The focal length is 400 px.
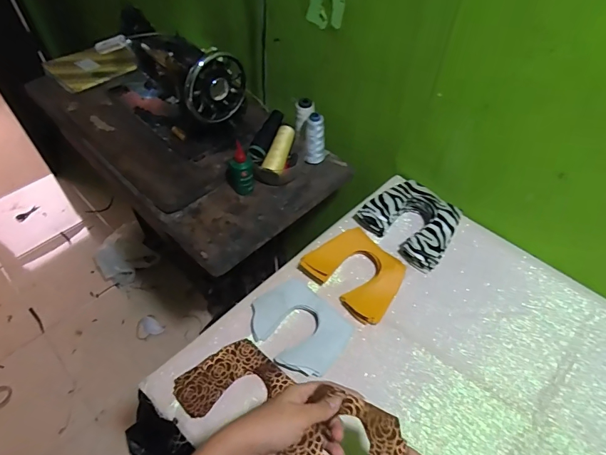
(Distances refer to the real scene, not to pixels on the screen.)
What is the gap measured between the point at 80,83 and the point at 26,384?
3.281 feet

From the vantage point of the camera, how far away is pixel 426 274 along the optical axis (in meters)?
0.69

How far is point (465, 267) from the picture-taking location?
0.71 m

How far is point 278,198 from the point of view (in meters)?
0.83

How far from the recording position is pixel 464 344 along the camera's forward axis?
621 mm

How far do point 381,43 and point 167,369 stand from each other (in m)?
0.65

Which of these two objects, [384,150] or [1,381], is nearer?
[384,150]

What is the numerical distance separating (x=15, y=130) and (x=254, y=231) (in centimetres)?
215.0

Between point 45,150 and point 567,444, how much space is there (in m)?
2.25

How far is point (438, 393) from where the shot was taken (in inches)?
22.39

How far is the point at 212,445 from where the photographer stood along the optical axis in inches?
13.93

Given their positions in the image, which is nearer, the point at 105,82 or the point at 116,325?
the point at 105,82

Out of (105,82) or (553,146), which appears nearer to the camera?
(553,146)

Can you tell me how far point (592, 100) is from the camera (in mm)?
527

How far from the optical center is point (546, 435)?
53.1cm

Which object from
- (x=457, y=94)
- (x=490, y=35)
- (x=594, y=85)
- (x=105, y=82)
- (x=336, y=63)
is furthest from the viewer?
(x=105, y=82)

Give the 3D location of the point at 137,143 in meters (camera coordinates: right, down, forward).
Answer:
(-0.372, -0.189, 0.899)

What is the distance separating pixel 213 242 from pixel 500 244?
1.742 feet

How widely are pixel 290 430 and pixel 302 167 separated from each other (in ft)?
1.99

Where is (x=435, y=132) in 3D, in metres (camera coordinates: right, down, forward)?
(0.245, -0.176, 0.739)

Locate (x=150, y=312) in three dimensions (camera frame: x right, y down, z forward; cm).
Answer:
(-56.6, 31.7, 148.4)

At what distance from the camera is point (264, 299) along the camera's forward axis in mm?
647

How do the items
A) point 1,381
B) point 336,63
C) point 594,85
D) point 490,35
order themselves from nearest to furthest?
1. point 594,85
2. point 490,35
3. point 336,63
4. point 1,381
